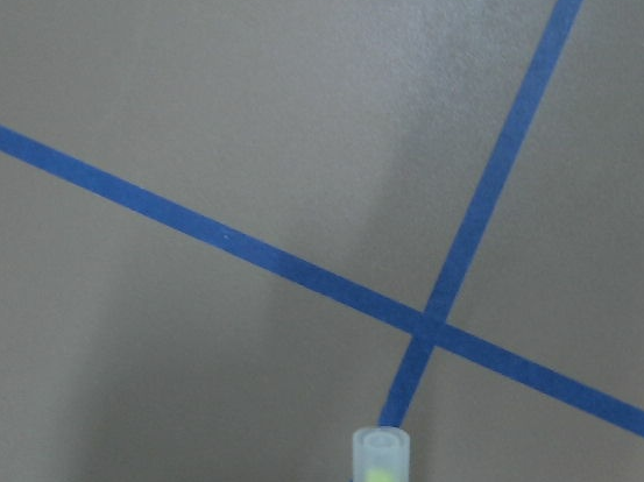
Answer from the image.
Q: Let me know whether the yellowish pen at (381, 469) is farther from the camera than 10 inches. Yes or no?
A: No.
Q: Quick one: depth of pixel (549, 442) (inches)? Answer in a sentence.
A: Pixel (549, 442) has a depth from the camera of 9 inches.
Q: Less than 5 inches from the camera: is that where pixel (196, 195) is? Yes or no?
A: No.
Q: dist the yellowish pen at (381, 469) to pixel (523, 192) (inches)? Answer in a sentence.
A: The 3D distance between the yellowish pen at (381, 469) and pixel (523, 192) comes to 5 inches.
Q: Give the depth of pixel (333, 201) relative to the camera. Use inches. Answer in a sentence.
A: Seen from the camera, pixel (333, 201) lies at a depth of 9 inches.
